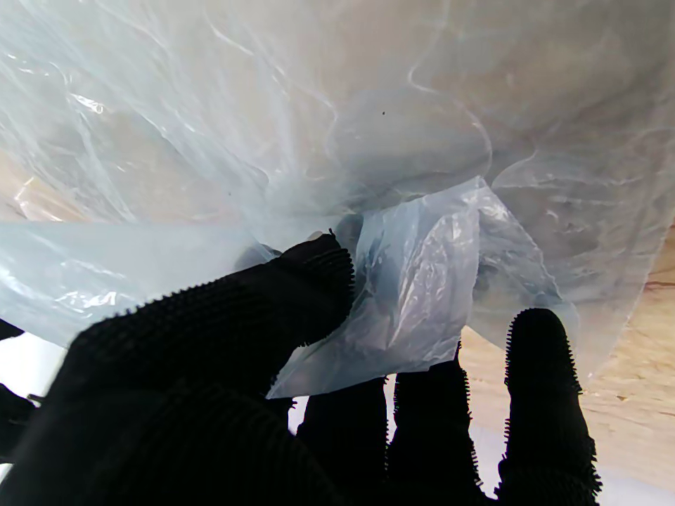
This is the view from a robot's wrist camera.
the depth at the surface at (221, 318)?
=> 6.8 centimetres.
Can you tell how far the surface at (633, 105) is from the camera?
=> 6.4 centimetres.
Which of the surface at (421, 71) or the surface at (103, 41) is the shorter distance from the camera?
=> The surface at (421, 71).
